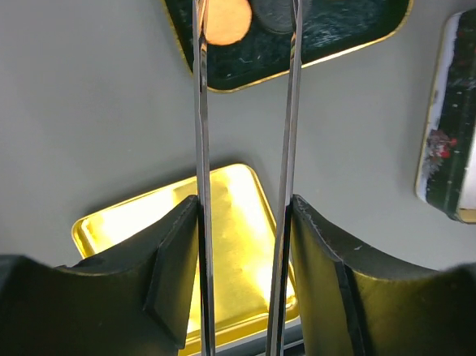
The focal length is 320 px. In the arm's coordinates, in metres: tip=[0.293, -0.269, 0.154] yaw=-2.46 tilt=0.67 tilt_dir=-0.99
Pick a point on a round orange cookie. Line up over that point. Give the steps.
Round orange cookie: at (230, 13)
Spot straight below the gripper: (234, 152)
Offset right in the picture ≈ -0.002 m
Offset up in the picture ≈ 0.112 m
Picture right, in the arm's axes = (cos(yaw), sin(yaw)) = (cos(-2.46), sin(-2.46)) = (-0.777, -0.630)
Picture up, in the arm's axes = (-sin(yaw), cos(yaw)) = (0.630, -0.777)
Move = offset right × picture right + offset up × picture up = -0.002 × (-0.777, -0.630) + 0.112 × (0.630, -0.777) = (0.072, -0.086) m
Target = tip + move = (0.293, -0.269) + (0.072, -0.086) = (0.365, -0.355) m
Length of the move = √(0.072² + (-0.086)²) = 0.112 m
Lined up before moving (within 0.02 m)? 0.112 ≥ 0.02, so no
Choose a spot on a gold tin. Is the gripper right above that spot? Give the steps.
Gold tin: at (244, 225)
Spot straight below the gripper: (234, 152)
Offset right in the picture ≈ 0.009 m
Offset up in the picture ≈ -0.072 m
Picture right, in the arm's axes = (cos(yaw), sin(yaw)) = (cos(-2.46), sin(-2.46)) = (-0.777, -0.630)
Picture up, in the arm's axes = (-sin(yaw), cos(yaw)) = (0.630, -0.777)
Move = offset right × picture right + offset up × picture up = 0.009 × (-0.777, -0.630) + (-0.072) × (0.630, -0.777) = (-0.052, 0.050) m
Target = tip + move = (0.293, -0.269) + (-0.052, 0.050) = (0.241, -0.219) m
Length of the move = √((-0.052)² + 0.050²) = 0.072 m
Lined up (within 0.02 m)? 0.072 ≥ 0.02, so no
